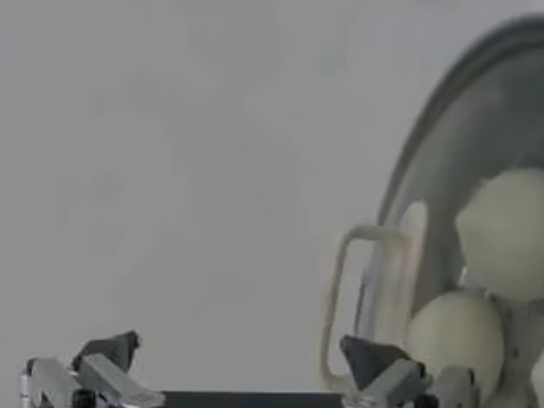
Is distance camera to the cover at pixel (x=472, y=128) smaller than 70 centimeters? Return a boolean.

true

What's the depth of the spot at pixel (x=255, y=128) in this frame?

Roughly 61.5 centimeters from the viewpoint.

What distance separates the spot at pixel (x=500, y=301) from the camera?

About 36.9 centimeters.

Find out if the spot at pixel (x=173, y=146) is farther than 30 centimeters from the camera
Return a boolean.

true

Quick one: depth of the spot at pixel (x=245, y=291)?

I'd say 60.9 centimeters.

